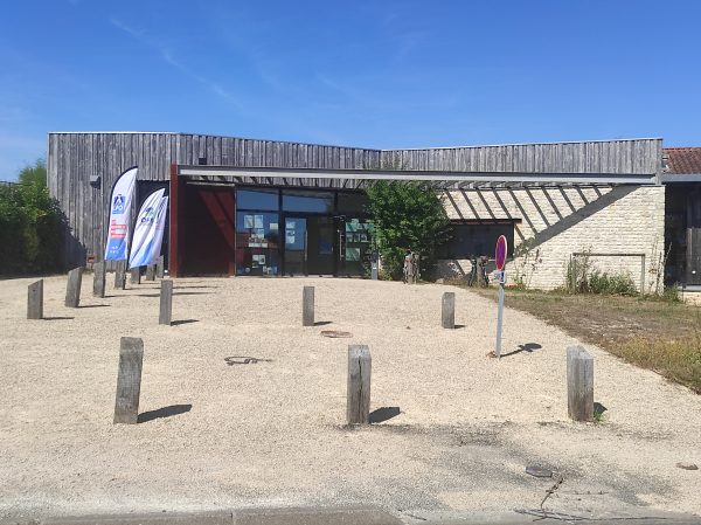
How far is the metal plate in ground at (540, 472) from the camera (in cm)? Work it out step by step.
Endpoints: (525, 469), (552, 474)
True size ≈ 23.0 cm
Size in pixels = √((552 − 525)² + (474 − 469)²) = 27 px
Focal length ≈ 600 px
Depth = focal length × true size / size in pixels = 600 × 23.0 / 27 = 511.1 cm
